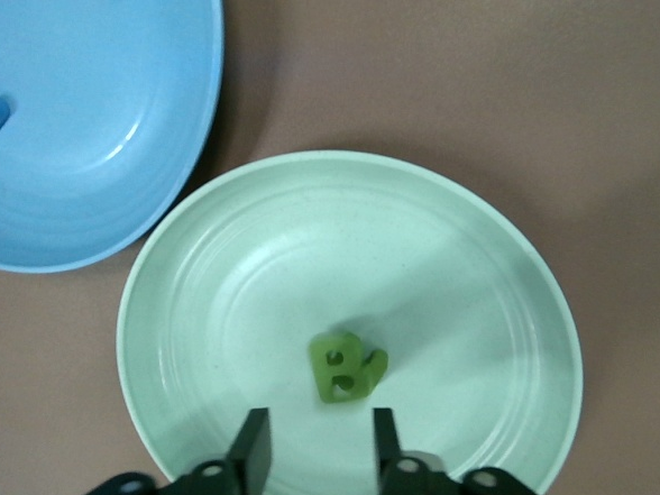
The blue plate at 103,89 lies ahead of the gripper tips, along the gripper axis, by 1.5 inches.
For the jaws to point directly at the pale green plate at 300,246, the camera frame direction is up.
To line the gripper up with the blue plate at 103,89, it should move 3.7 inches left and 5.3 inches up.
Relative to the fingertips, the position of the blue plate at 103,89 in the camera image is higher.
